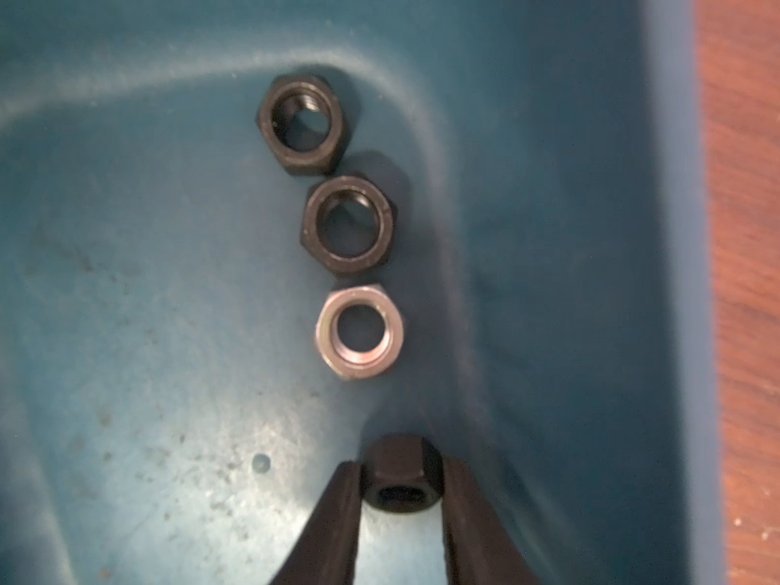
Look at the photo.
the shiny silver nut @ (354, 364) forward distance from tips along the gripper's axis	1.2 cm.
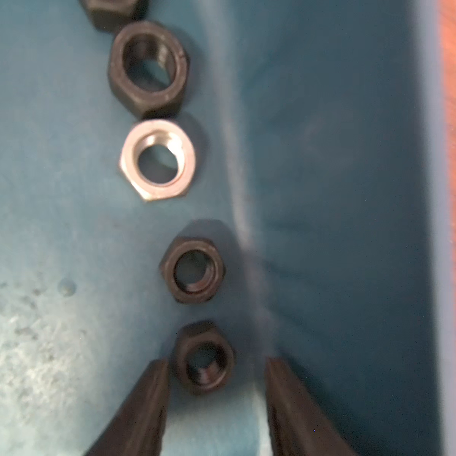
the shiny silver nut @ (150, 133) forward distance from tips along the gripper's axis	3.1 cm.
